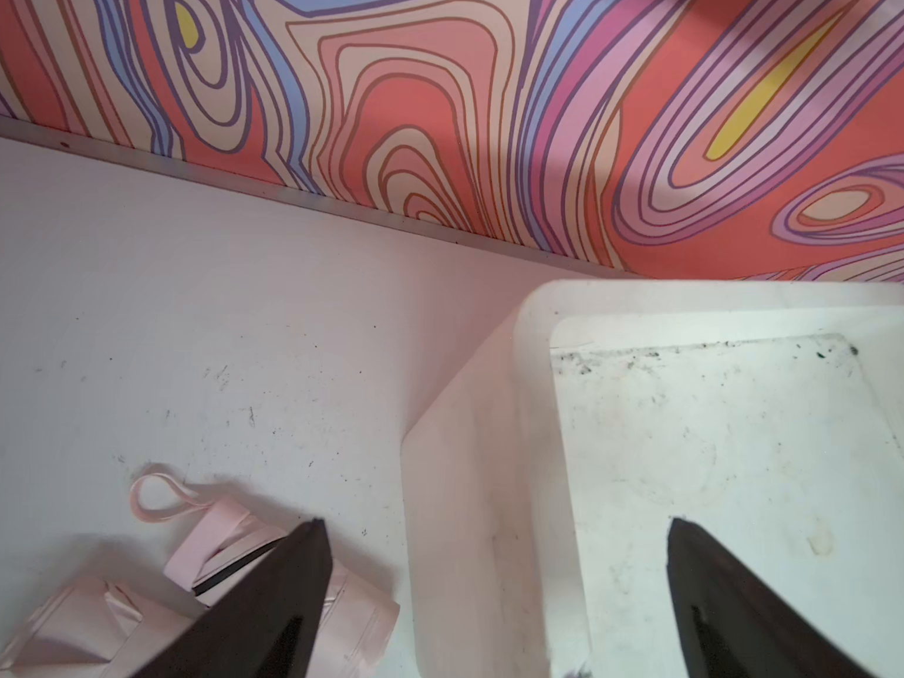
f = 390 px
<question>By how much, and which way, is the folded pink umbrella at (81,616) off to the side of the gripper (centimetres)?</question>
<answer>left 24.8</answer>
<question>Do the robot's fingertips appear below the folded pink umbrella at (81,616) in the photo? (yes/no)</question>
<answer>No</answer>
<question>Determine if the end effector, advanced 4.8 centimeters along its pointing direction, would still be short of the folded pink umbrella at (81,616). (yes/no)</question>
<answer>Yes</answer>
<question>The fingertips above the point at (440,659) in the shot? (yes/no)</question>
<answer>Yes</answer>
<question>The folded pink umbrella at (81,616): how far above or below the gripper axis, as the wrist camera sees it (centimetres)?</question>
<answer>down 16.6</answer>
